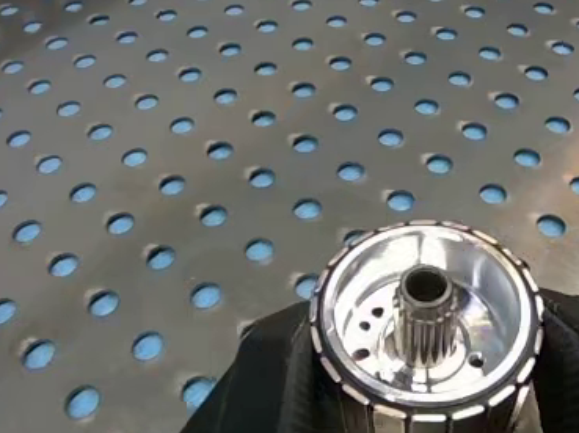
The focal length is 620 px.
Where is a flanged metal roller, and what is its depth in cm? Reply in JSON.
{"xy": [427, 311], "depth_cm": 9.5}
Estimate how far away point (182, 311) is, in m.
0.130
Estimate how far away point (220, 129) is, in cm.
16.6
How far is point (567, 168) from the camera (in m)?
0.154
